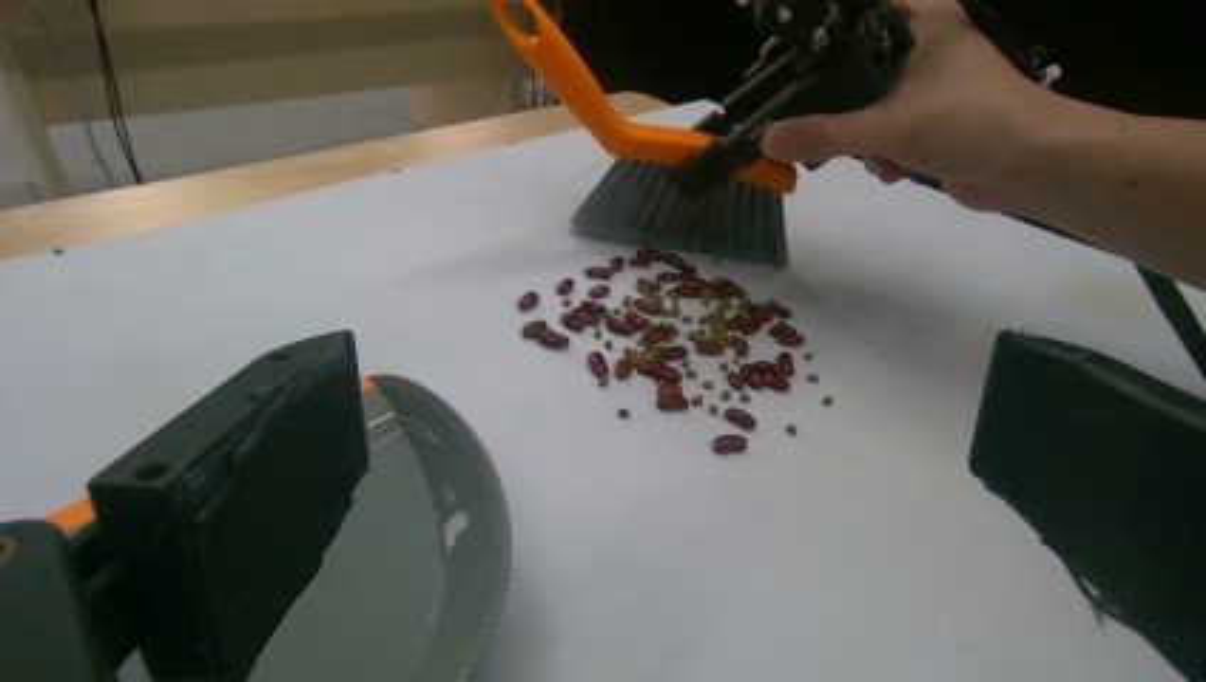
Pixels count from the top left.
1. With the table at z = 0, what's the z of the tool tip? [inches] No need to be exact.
Approximately 5 in.
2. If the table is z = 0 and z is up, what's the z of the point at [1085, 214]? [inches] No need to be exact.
Approximately 4 in.
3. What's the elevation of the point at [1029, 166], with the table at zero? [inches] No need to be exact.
Approximately 4 in.
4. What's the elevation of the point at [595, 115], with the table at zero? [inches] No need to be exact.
Approximately 3 in.
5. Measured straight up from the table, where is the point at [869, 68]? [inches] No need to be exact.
Approximately 5 in.
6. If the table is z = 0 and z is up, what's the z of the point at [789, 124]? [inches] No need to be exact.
Approximately 4 in.
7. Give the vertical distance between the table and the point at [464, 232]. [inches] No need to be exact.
Approximately 0 in.
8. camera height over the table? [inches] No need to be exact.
Approximately 8 in.
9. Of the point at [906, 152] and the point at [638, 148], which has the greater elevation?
The point at [906, 152].
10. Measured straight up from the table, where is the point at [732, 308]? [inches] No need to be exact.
Approximately 0 in.
